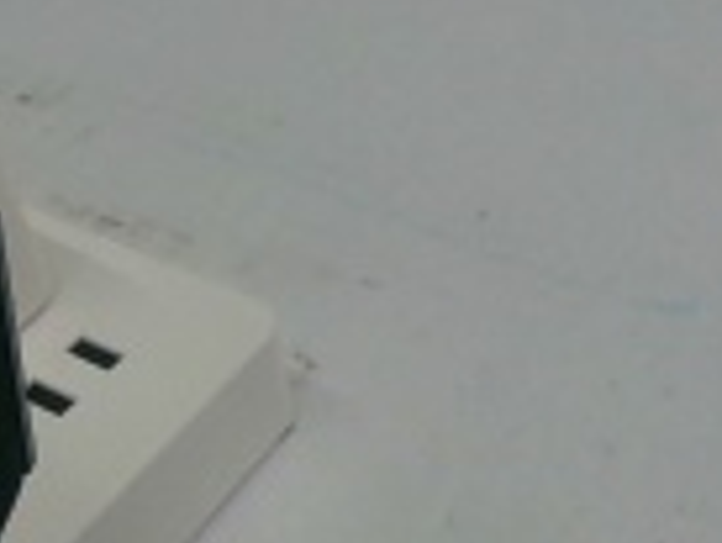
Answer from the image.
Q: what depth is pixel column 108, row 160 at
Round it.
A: 0.34 m
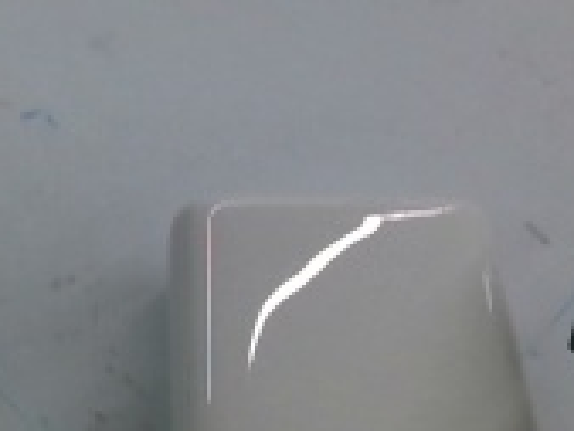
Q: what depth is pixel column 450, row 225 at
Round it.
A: 0.11 m
